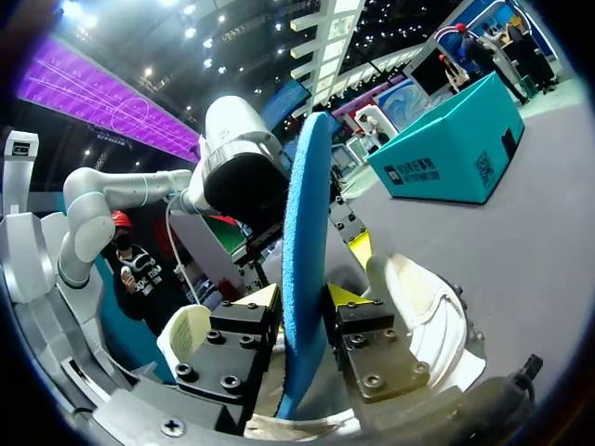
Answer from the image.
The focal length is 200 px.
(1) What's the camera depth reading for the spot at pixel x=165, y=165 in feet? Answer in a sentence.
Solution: From where the picture was taken, the spot at pixel x=165, y=165 is about 20.9 ft away.
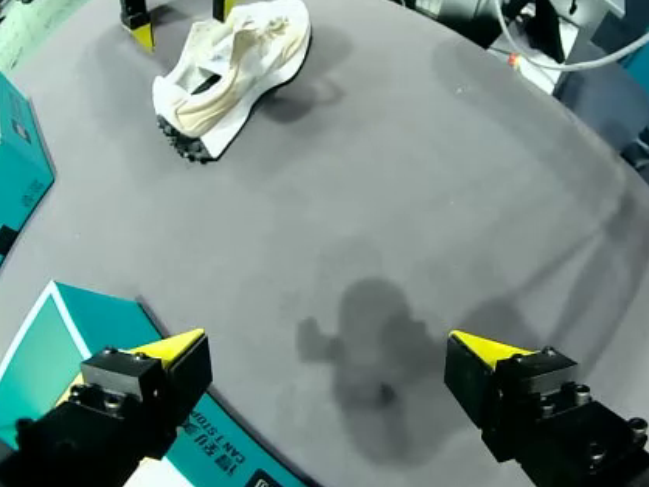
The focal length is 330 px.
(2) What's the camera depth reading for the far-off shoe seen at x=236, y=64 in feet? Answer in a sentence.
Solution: From where the picture was taken, the far-off shoe seen at x=236, y=64 is about 1.1 ft away.
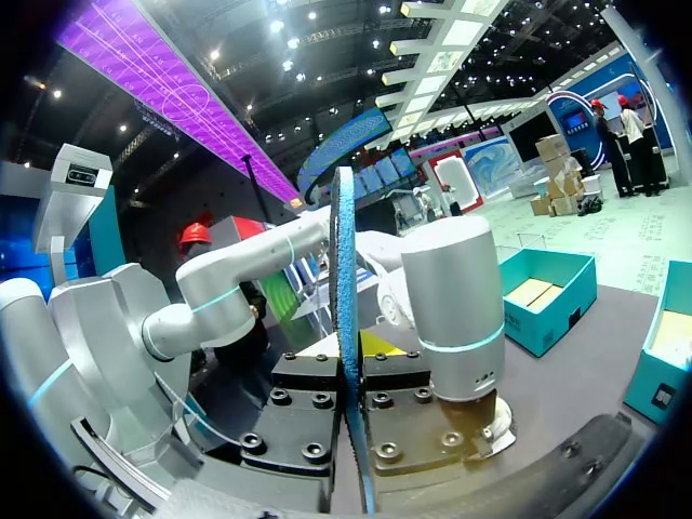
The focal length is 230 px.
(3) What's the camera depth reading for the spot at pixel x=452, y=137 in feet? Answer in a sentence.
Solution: From where the picture was taken, the spot at pixel x=452, y=137 is about 26.1 ft away.
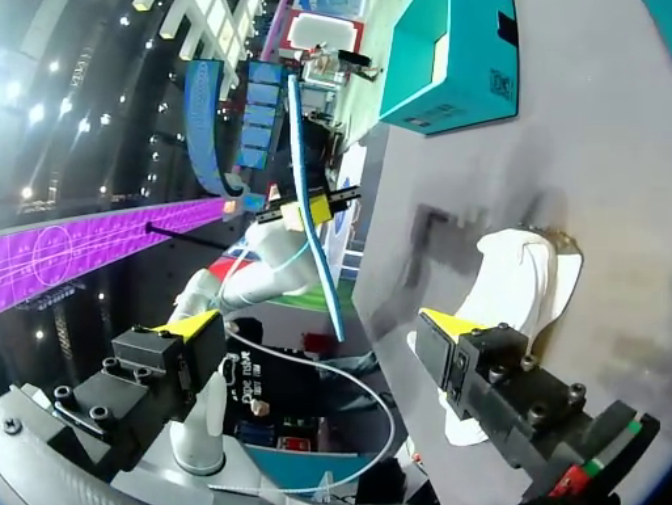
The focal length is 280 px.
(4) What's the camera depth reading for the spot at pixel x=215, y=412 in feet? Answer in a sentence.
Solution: From where the picture was taken, the spot at pixel x=215, y=412 is about 1.4 ft away.
